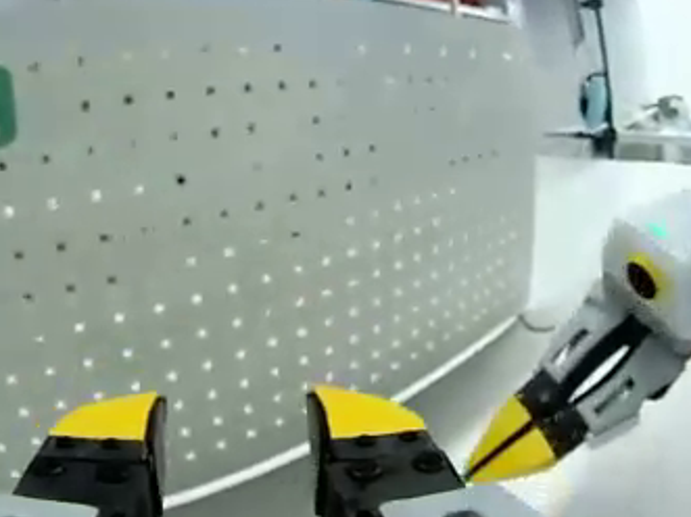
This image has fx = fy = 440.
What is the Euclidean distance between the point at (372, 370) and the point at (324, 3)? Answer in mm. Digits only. 308
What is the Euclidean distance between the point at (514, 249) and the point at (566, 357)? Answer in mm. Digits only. 316
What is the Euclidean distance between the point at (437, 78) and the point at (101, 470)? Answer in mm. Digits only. 385
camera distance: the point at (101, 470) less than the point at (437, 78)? yes
